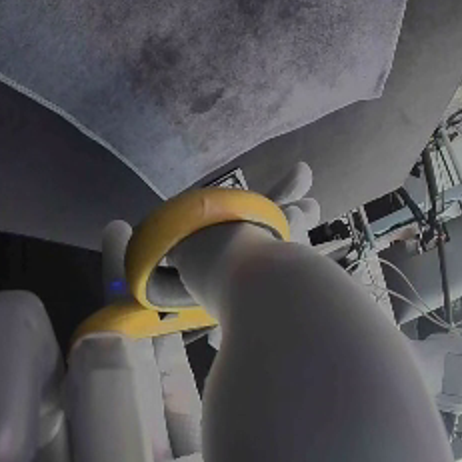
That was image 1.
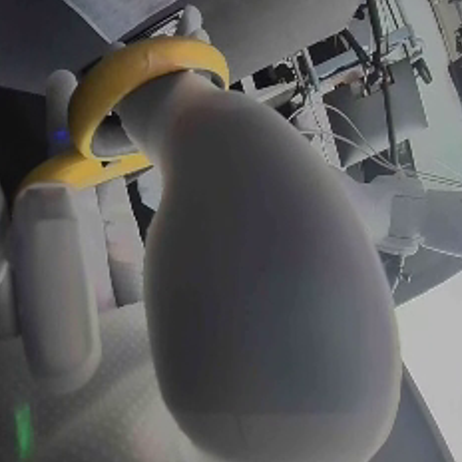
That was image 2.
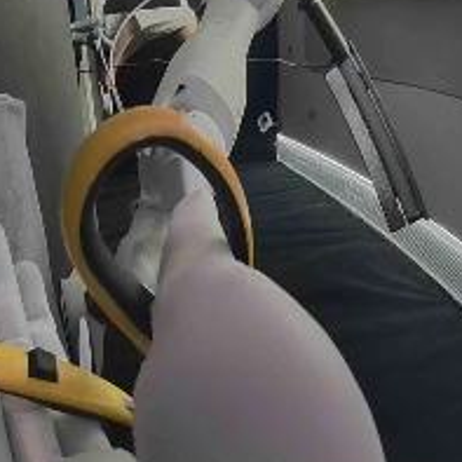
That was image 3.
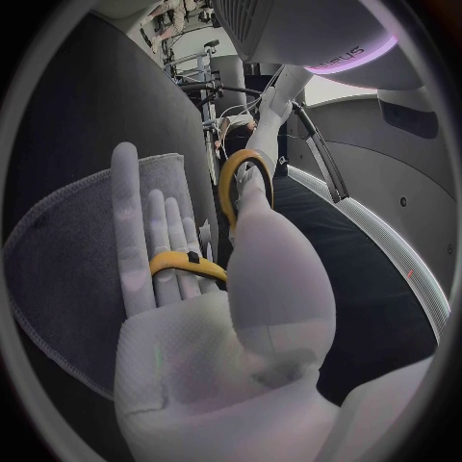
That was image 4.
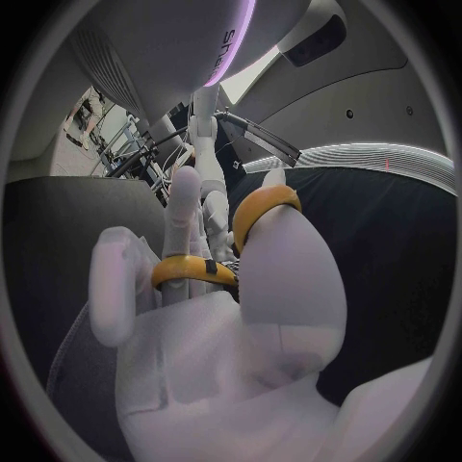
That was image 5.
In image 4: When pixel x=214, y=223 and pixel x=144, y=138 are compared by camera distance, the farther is pixel x=214, y=223.
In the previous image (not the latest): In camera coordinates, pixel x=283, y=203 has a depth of 171.5 centimeters.
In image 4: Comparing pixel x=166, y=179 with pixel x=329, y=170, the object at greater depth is pixel x=329, y=170.
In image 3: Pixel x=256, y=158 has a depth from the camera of 286.1 centimeters.
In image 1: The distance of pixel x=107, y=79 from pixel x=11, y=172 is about 11.7 centimeters.
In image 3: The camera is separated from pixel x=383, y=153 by 75.8 centimeters.
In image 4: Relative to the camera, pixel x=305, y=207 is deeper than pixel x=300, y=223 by 21.3 centimeters.
